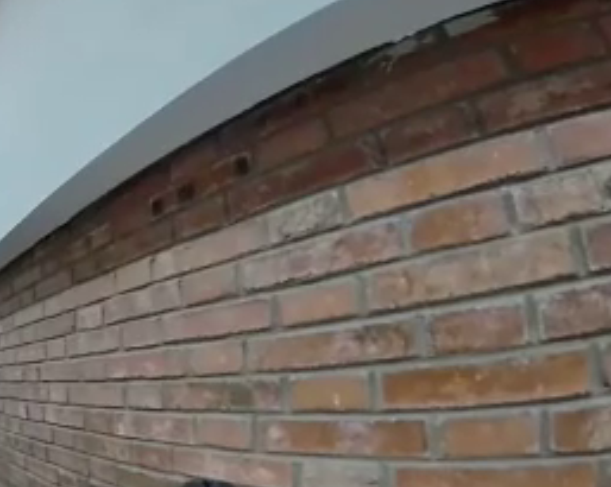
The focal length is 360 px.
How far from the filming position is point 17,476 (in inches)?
30.99

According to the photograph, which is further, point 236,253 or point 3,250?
point 3,250

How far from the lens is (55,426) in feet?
2.318

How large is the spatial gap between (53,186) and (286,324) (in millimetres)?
511

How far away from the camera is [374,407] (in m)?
0.415

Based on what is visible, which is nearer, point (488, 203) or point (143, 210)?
point (488, 203)

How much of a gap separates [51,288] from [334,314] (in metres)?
0.778

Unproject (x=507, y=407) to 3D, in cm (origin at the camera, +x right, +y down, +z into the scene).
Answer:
(22.6, 16.4, 35.7)

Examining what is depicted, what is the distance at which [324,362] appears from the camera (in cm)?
45.2

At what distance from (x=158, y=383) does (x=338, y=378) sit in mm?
339

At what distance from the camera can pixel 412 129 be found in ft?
1.509

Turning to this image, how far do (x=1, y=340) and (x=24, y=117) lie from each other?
0.802m

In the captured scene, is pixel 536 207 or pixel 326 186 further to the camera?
pixel 326 186

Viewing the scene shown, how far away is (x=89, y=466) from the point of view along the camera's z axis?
2.046 feet

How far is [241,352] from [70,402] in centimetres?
54.9

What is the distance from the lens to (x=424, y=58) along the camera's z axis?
0.467 meters

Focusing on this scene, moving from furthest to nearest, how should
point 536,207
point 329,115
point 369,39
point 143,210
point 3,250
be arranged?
point 3,250 > point 143,210 > point 329,115 > point 369,39 > point 536,207

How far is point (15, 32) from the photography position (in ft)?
2.945

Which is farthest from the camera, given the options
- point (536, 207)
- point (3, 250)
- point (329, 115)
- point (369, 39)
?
point (3, 250)

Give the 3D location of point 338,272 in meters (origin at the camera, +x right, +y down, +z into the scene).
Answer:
(0.043, 0.036, 0.470)

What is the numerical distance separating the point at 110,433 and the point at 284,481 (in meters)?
0.422

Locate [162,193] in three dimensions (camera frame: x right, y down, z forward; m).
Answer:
(-0.260, -0.100, 0.637)

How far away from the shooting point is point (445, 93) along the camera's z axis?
1.471ft
